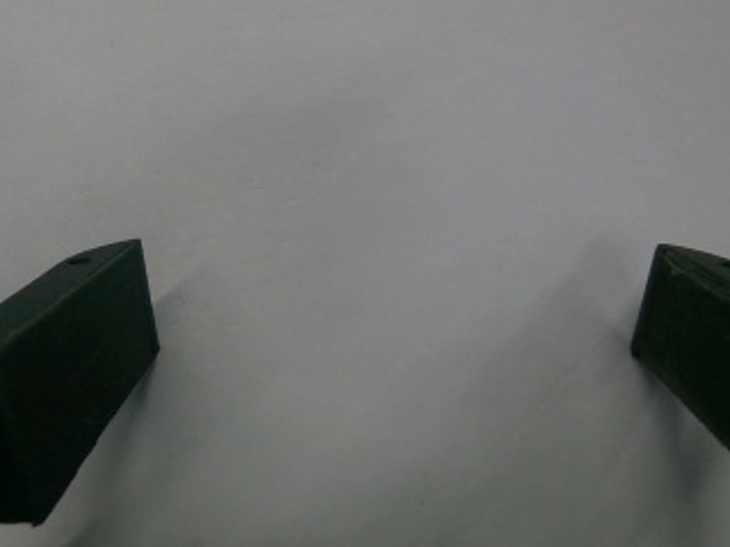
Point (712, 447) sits 9.1 cm from the camera.
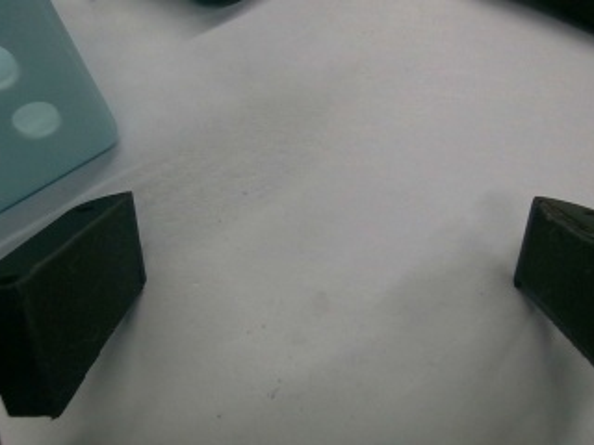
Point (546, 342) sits 9.2 cm from the camera.
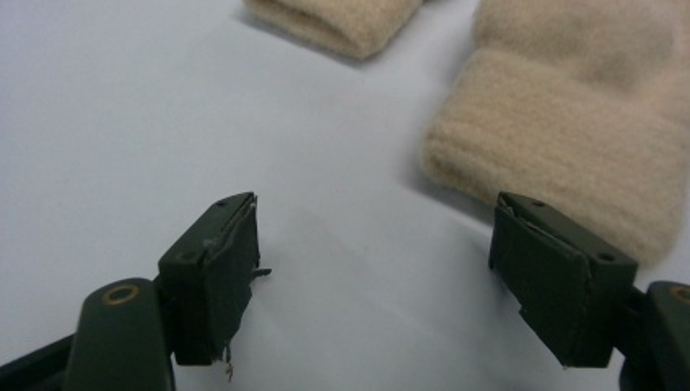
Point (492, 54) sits 11.9 cm from the camera.
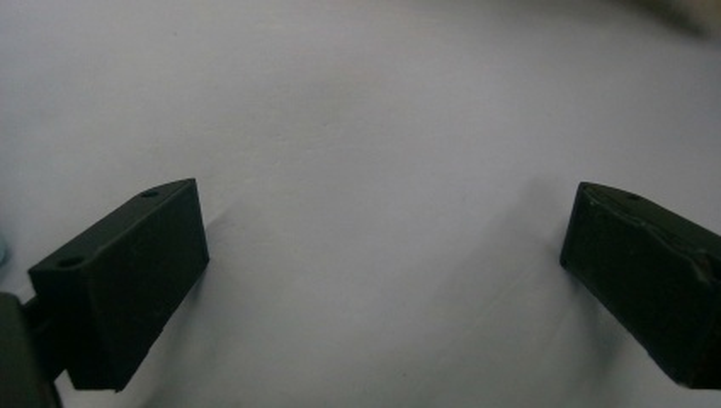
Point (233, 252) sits 9.7 cm from the camera.
